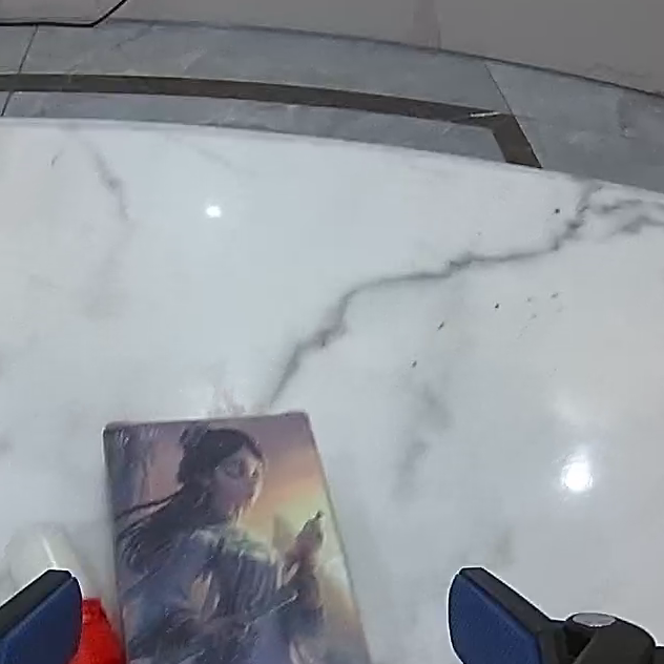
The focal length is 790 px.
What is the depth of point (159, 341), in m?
0.262
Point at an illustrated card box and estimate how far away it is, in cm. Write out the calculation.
Position in the image: (240, 618)
Edges: (117, 597), (345, 567)
Span in pixels = √((345 - 117)² + (597 - 567)²) = 230 px
True span ≈ 5.7 cm
Depth = focal length · true span / span in pixels = 790 · 5.7 / 230 = 19.6 cm
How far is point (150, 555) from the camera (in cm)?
18.9
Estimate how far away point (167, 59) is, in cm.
116.1
